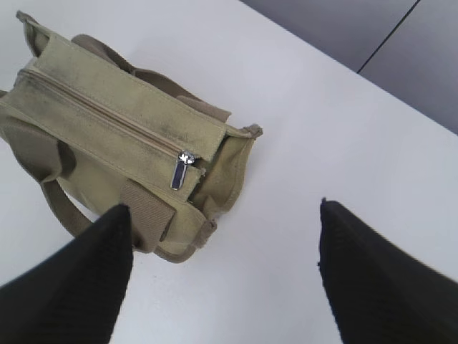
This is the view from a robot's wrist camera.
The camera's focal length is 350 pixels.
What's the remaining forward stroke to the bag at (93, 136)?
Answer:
~20.0 centimetres
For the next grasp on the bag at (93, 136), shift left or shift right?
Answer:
left
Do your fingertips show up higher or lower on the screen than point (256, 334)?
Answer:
higher
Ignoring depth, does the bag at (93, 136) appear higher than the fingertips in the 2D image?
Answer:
yes
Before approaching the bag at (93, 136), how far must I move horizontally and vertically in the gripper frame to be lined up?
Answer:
left by 11.6 centimetres, then down by 3.9 centimetres
